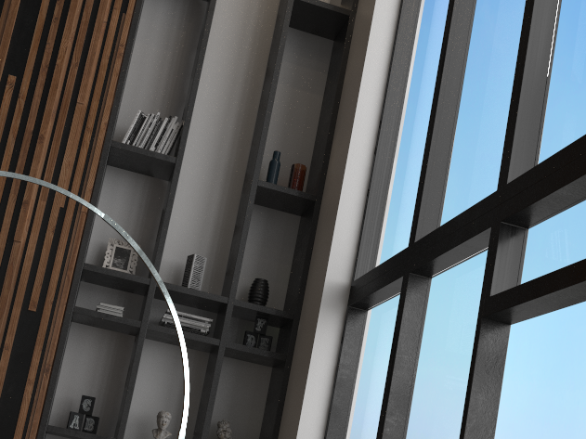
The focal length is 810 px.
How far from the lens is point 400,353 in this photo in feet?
13.0

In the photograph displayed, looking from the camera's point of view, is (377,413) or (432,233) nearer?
(432,233)

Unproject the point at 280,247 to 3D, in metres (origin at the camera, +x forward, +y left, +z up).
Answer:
(5.73, 0.08, -0.20)

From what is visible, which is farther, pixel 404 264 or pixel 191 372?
pixel 191 372

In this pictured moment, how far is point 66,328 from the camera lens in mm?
4829

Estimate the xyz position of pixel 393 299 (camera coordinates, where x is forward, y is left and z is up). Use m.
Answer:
(4.52, -0.55, -0.44)

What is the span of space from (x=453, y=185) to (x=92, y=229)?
2.42m

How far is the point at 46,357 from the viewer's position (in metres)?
4.60

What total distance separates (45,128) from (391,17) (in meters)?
2.29

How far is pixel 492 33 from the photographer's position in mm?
4266

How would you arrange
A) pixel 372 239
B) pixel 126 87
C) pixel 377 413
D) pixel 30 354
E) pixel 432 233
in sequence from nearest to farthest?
pixel 432 233, pixel 377 413, pixel 30 354, pixel 372 239, pixel 126 87

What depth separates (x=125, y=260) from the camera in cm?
526

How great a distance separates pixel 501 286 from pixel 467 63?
161 cm

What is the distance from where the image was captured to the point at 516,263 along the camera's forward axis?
329 cm

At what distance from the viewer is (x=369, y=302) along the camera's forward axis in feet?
15.5

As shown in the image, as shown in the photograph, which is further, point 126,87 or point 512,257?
point 126,87

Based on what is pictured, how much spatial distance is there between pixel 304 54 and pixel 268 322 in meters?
2.01

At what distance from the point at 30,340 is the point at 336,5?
133 inches

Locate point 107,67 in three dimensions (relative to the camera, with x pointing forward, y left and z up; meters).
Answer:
(5.24, 1.16, 0.93)

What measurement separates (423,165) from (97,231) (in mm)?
2254

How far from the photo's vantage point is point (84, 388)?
5072mm

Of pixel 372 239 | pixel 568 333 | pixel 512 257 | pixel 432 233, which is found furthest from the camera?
pixel 568 333

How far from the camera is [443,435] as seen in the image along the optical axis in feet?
11.3
